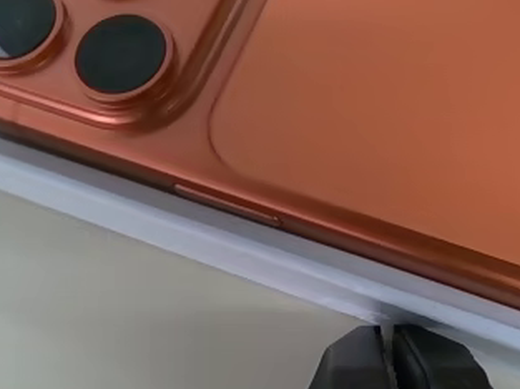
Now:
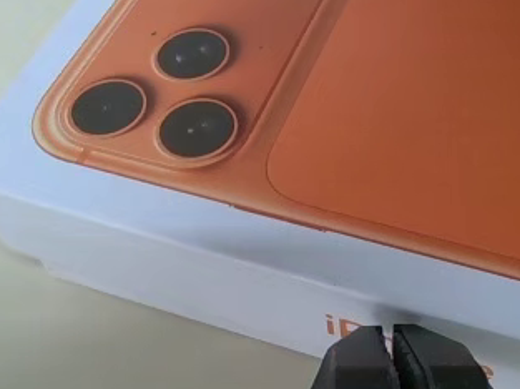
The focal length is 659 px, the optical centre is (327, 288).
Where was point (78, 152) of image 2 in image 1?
moved
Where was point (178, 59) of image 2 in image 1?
moved
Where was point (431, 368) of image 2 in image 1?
on the gripper
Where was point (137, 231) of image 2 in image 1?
moved
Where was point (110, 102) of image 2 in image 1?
moved
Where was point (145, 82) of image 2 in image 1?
moved
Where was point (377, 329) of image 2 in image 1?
on the gripper
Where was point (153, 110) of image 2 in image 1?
moved
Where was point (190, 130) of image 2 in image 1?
moved
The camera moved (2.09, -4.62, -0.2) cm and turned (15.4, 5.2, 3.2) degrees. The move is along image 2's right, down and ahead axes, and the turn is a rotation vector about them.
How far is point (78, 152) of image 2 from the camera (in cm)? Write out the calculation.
Same point in image 1: it moved, so can't triangulate
Estimated depth ≈ 11.3 cm
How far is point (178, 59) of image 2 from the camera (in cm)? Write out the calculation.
Same point in image 1: it moved, so can't triangulate
Estimated depth ≈ 12.1 cm
